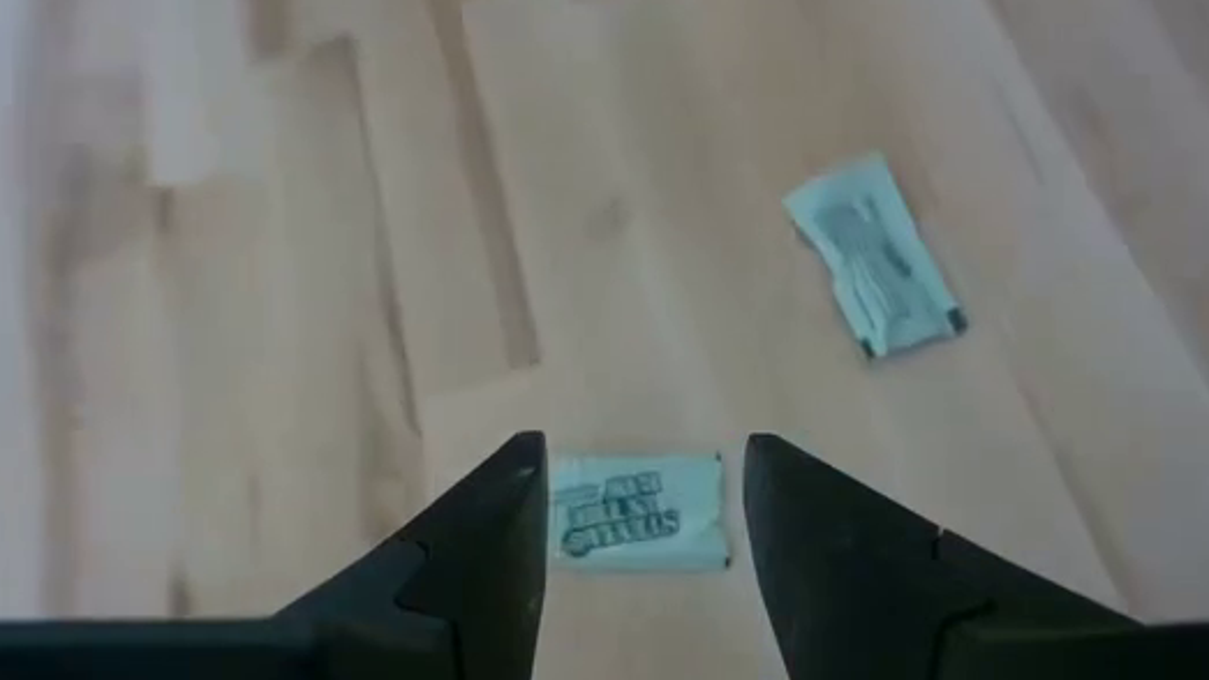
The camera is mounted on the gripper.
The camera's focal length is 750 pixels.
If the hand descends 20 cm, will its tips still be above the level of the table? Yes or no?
No.

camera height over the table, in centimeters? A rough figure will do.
22

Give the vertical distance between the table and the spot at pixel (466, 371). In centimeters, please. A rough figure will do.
0

